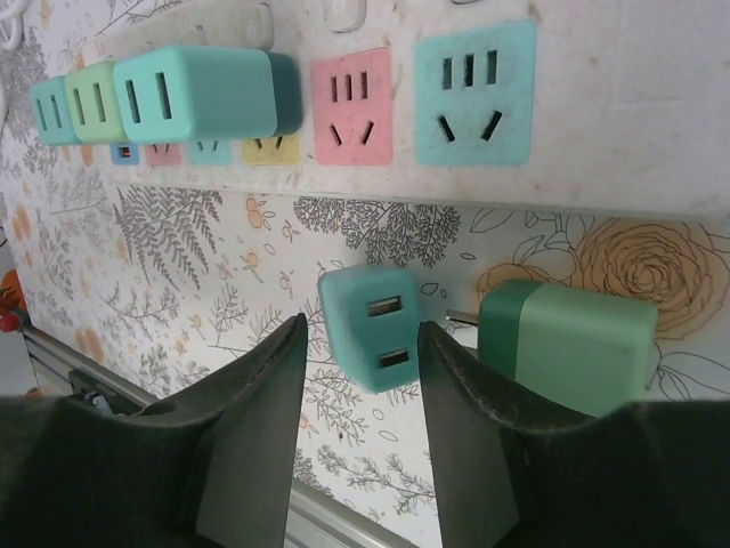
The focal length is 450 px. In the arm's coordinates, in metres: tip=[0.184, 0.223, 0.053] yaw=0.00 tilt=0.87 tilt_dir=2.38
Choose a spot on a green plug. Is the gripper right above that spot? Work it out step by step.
Green plug: at (572, 343)
Spot straight below the gripper: (382, 319)
Offset right in the picture ≈ 0.060 m
Offset up in the picture ≈ 0.008 m (as if seen from straight overhead; perspective puts the point's pixel below the landing spot)
Picture right, in the arm's axes = (cos(yaw), sin(yaw)) = (cos(0.00), sin(0.00)) = (1.000, 0.000)
Picture up, in the arm's axes = (-sin(yaw), cos(yaw)) = (0.000, 1.000)
Move = offset right · picture right + offset up · picture up = 0.060 · (1.000, 0.000) + 0.008 · (0.000, 1.000) = (0.060, 0.008) m
Goal = tip + move = (0.184, 0.223) + (0.060, 0.008) = (0.244, 0.231) m
Length of the move = √(0.060² + 0.008²) = 0.061 m
Lined up (within 0.02 m)? 0.061 ≥ 0.02, so no
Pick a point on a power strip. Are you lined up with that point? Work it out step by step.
Power strip: at (639, 103)
Spot straight below the gripper: (382, 319)
Offset right in the picture ≈ 0.068 m
Offset up in the picture ≈ 0.069 m
Picture right, in the arm's axes = (cos(yaw), sin(yaw)) = (cos(0.00), sin(0.00)) = (1.000, 0.000)
Picture up, in the arm's axes = (-sin(yaw), cos(yaw)) = (0.000, 1.000)
Move = offset right · picture right + offset up · picture up = 0.068 · (1.000, 0.000) + 0.069 · (0.000, 1.000) = (0.068, 0.069) m
Goal = tip + move = (0.184, 0.223) + (0.068, 0.069) = (0.252, 0.292) m
Length of the move = √(0.068² + 0.069²) = 0.097 m
Lined up (within 0.02 m)? 0.097 ≥ 0.02, so no
